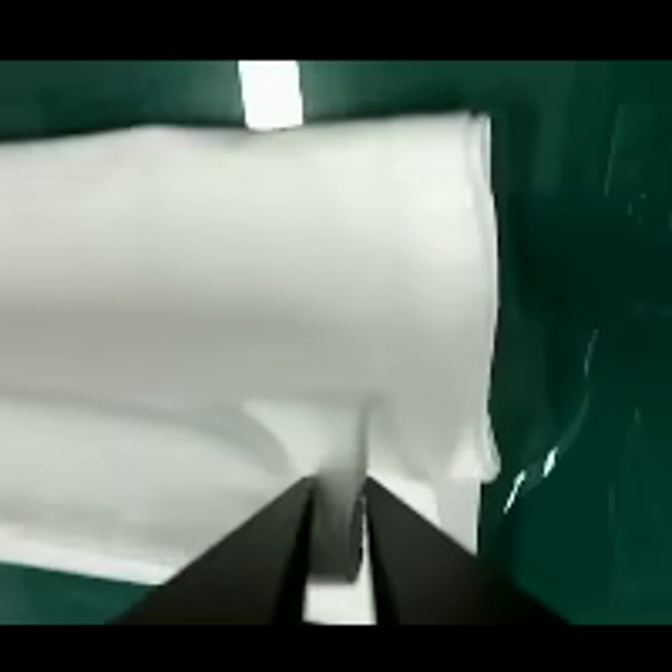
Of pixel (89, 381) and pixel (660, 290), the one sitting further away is pixel (89, 381).
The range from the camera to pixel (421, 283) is 0.24 m.
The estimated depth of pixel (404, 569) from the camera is 0.13 m.
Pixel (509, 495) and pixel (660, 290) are 0.08 m apart.
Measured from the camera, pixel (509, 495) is 0.26 m away.
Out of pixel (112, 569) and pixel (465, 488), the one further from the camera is pixel (112, 569).
